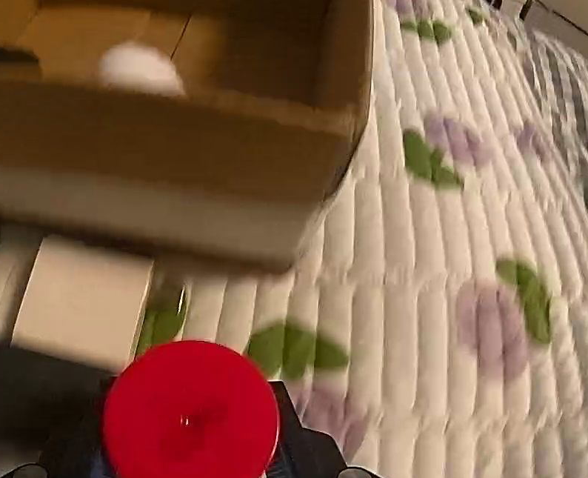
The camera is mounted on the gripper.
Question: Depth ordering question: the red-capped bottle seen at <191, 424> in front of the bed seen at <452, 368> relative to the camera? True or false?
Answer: true

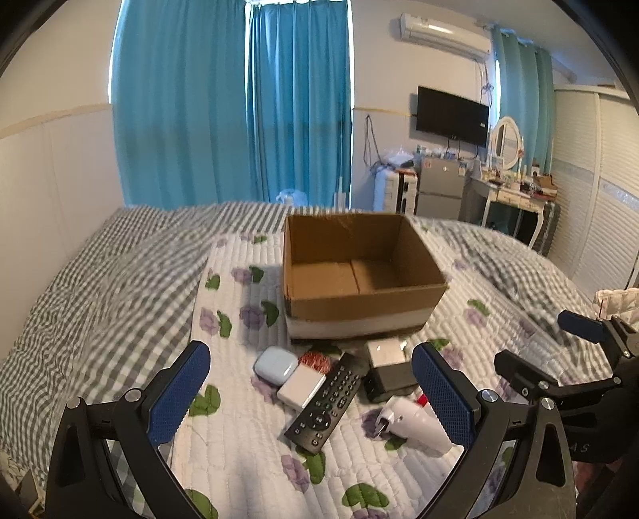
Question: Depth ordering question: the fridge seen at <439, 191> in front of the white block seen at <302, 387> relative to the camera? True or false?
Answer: false

